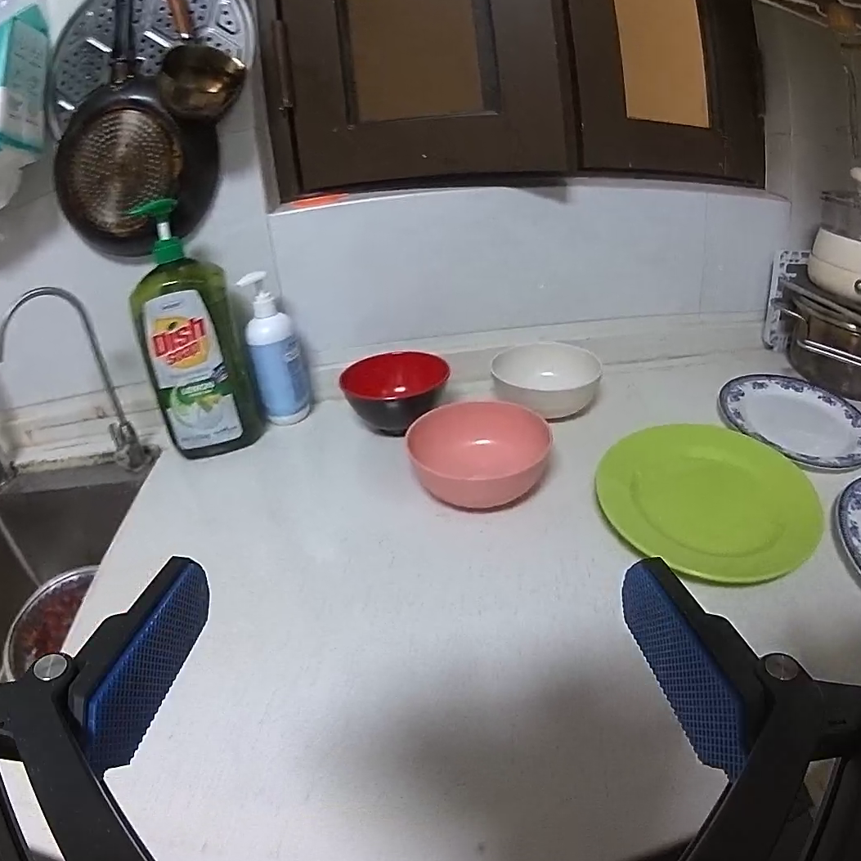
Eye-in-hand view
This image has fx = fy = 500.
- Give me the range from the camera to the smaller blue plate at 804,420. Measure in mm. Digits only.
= 485
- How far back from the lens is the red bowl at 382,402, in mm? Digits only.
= 502
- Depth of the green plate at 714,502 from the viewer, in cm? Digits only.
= 39.1
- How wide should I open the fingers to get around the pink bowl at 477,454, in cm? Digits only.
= 12.5
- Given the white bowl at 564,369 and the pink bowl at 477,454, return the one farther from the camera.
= white bowl
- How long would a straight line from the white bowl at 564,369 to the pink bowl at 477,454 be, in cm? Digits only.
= 19.3
